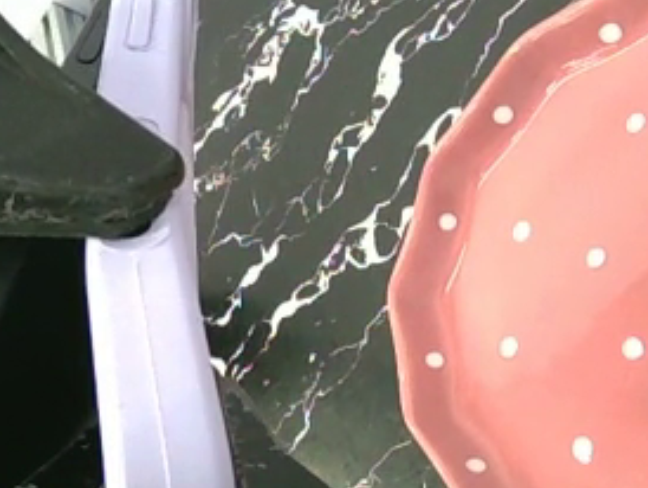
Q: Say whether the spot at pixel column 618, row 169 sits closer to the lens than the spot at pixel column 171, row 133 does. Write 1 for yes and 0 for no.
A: 0
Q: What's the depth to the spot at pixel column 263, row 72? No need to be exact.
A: 49 centimetres
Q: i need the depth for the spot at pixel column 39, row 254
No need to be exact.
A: 11 centimetres
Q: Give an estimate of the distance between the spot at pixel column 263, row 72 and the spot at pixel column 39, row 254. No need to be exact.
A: 39 centimetres
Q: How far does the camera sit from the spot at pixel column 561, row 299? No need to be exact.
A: 31 centimetres
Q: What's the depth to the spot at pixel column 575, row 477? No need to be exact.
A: 29 centimetres
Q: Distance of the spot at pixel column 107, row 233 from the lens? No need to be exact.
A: 10 centimetres
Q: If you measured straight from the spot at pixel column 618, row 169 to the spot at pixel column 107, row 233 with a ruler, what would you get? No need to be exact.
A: 24 centimetres
